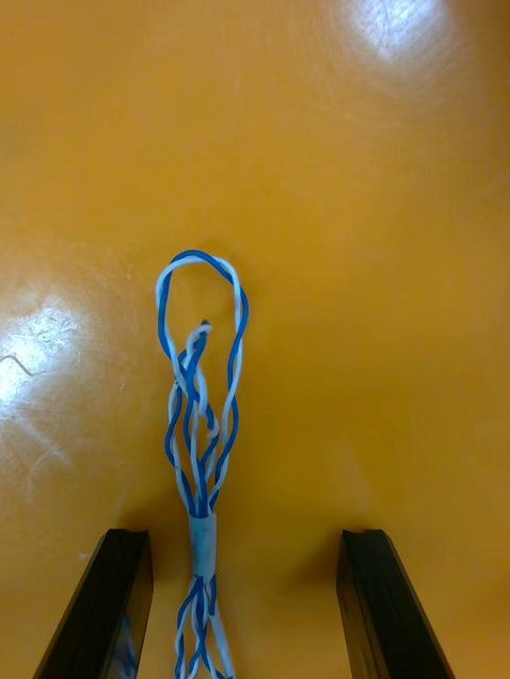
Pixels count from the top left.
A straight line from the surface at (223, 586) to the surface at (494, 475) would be 70 millimeters long.
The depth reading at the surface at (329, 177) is 82 millimeters.
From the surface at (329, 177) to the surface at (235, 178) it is 18 millimeters.
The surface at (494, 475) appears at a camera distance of 97 millimeters.
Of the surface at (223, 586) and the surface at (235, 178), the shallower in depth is the surface at (235, 178).
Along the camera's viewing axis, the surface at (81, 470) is 97 millimeters out.
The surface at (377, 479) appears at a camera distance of 97 millimeters.
